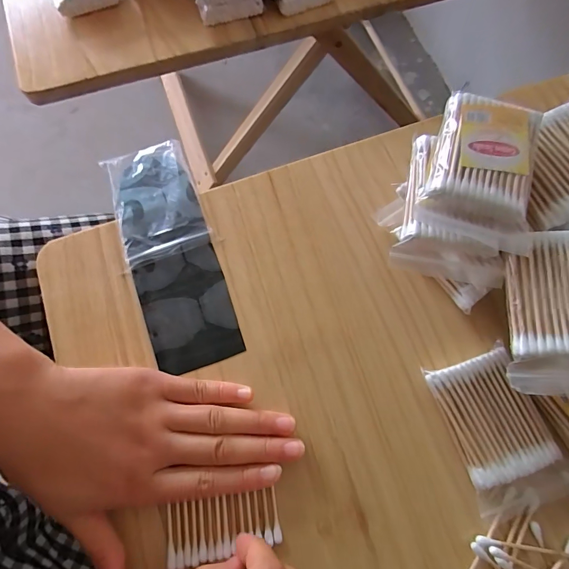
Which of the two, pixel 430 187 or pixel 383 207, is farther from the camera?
pixel 383 207

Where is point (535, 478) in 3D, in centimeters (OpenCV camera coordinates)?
(15.3, 11.8, 22.9)

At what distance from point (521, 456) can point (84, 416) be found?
254 mm

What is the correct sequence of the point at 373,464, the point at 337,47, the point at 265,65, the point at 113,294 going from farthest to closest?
the point at 265,65
the point at 337,47
the point at 113,294
the point at 373,464

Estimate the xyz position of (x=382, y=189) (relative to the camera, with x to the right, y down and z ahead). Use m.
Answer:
(0.075, -0.074, 0.290)

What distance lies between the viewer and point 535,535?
0.224 meters

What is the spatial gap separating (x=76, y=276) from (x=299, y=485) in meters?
0.214

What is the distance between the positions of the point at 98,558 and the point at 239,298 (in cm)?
17.1

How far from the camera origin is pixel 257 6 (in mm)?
340

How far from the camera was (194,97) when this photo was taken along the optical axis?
978mm

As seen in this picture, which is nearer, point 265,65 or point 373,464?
point 373,464

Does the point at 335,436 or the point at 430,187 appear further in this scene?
the point at 335,436

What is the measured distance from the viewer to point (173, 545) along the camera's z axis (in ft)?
0.730

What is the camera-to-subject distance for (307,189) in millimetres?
296

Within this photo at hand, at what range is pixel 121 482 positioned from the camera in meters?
0.208

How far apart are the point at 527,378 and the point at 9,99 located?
1302mm

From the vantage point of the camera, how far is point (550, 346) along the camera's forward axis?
0.644ft

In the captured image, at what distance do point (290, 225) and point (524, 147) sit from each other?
15.5cm

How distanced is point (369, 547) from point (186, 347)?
168mm

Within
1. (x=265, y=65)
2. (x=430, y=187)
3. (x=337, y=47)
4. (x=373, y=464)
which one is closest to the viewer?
(x=430, y=187)

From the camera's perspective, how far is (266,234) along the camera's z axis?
11.16 inches

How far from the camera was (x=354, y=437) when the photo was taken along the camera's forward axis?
241mm

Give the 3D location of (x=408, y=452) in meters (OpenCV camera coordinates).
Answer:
(0.078, 0.106, 0.237)
